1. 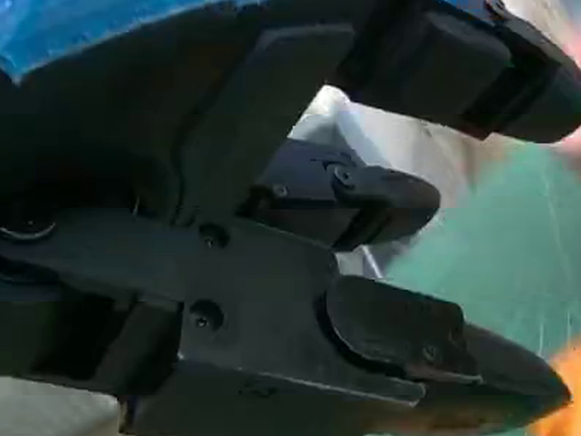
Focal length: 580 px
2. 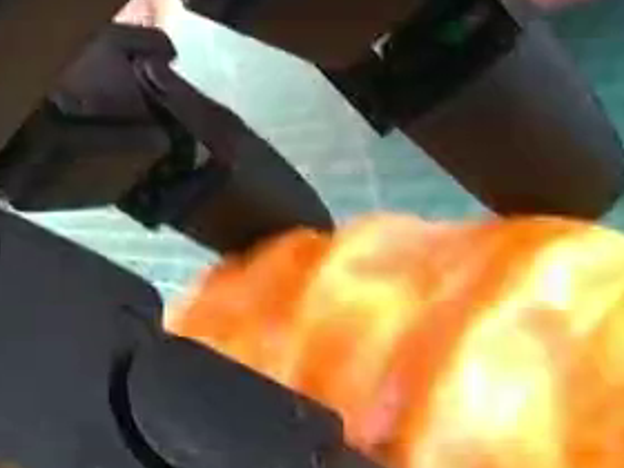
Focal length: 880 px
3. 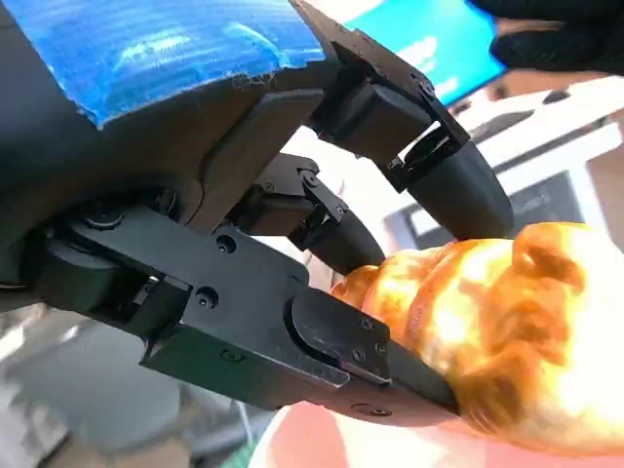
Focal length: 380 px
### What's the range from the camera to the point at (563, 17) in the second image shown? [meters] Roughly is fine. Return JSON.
{"result_m": 0.23}

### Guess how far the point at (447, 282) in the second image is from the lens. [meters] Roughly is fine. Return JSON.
{"result_m": 0.12}

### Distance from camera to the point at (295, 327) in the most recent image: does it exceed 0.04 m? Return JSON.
{"result": true}

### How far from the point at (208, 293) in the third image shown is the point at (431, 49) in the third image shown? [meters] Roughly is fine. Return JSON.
{"result_m": 1.08}

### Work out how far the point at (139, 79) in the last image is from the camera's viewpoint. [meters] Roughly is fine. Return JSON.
{"result_m": 0.05}

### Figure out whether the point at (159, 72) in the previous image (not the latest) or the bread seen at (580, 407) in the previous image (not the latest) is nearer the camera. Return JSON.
{"result": "bread seen at (580, 407) in the previous image (not the latest)"}

